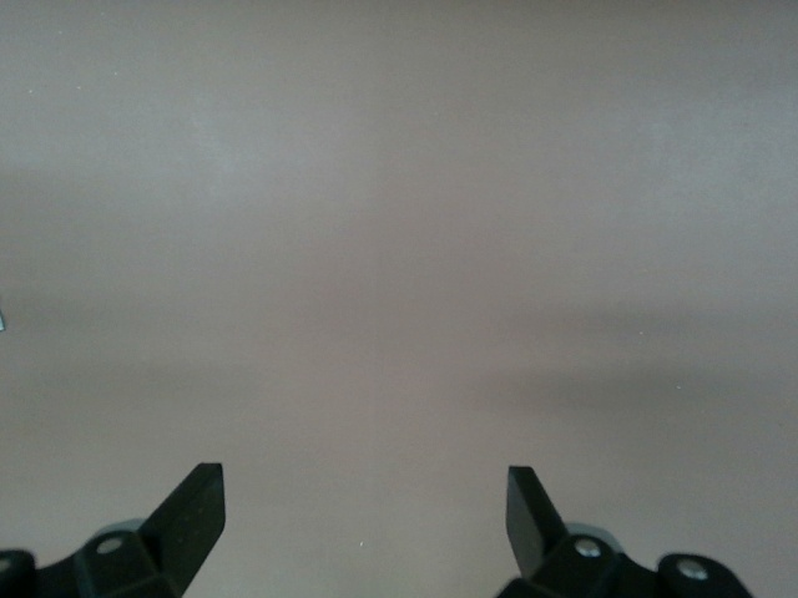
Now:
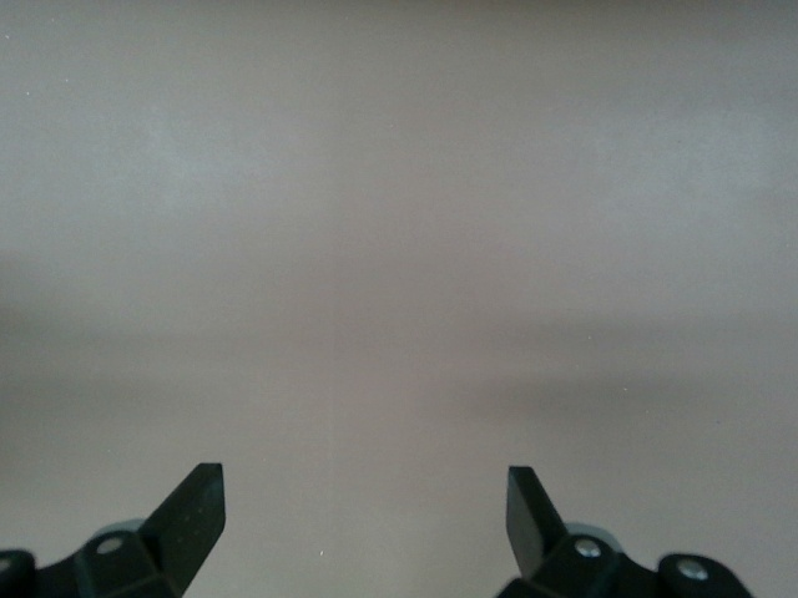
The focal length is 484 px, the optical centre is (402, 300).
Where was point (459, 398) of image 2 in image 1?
[502, 392]
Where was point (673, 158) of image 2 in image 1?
[738, 143]
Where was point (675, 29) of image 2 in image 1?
[746, 0]
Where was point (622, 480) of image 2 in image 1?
[673, 481]
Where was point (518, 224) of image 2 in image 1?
[567, 215]
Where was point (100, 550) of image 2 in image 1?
on the gripper
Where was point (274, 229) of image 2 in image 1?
[317, 220]
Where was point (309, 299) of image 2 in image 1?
[352, 291]
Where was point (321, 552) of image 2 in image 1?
[360, 543]
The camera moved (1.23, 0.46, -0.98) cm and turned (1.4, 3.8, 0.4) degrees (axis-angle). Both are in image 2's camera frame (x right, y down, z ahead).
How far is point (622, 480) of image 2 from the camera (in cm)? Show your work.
In image 1: (673, 481)
Lens distortion: small
Corrected for the turn = (673, 481) rotated by (-1.4, -3.8, -0.4) degrees = (636, 486)
Parallax in x = 636 − 622 = 14 px
Pixels from centre = 636 − 402 = 234 px
Depth = (focal length × move right − pixels from centre × move ahead) ÷ parallax = (484 × 1.23 − 234 × (-0.98)) ÷ 14 = (595.32 − (-229.32)) ÷ 14 = 824.64 ÷ 14 = 58.9 cm
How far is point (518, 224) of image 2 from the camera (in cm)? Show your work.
In image 1: (567, 215)
Lens distortion: small
Corrected for the turn = (567, 215) rotated by (-1.4, -3.8, -0.4) degrees = (531, 228)
Parallax in x = 531 − 518 = 13 px
Pixels from centre = 531 − 402 = 129 px
Depth = (focal length × move right − pixels from centre × move ahead) ÷ parallax = (484 × 1.23 − 129 × (-0.98)) ÷ 13 = (595.32 − (-126.42)) ÷ 13 = 721.74 ÷ 13 = 55.5 cm
